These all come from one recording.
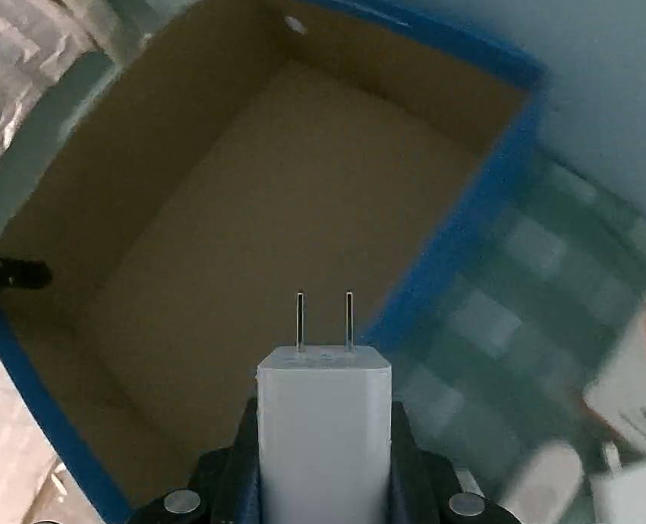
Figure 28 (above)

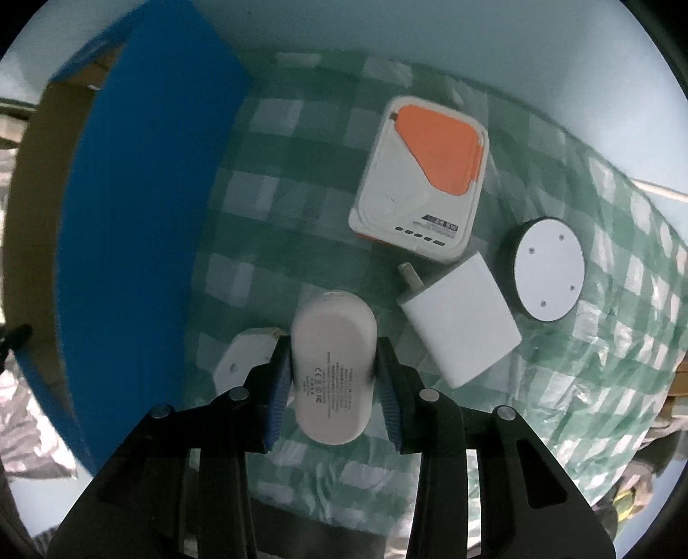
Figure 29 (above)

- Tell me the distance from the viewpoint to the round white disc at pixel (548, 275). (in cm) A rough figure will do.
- 11 cm
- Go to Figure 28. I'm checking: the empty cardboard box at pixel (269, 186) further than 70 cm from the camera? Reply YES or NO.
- NO
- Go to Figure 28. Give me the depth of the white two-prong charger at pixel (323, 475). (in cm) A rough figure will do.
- 9 cm
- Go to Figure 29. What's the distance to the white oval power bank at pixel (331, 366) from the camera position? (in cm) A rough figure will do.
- 11 cm
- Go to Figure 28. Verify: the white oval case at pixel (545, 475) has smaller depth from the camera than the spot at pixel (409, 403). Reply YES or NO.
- YES
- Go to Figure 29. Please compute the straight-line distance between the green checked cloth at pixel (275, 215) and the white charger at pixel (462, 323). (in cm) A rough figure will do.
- 13 cm
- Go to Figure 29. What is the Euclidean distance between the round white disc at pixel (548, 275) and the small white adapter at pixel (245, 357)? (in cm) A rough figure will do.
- 18 cm
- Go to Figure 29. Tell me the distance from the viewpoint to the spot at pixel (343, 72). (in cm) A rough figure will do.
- 15 cm
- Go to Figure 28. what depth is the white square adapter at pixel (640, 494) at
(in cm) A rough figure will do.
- 21 cm
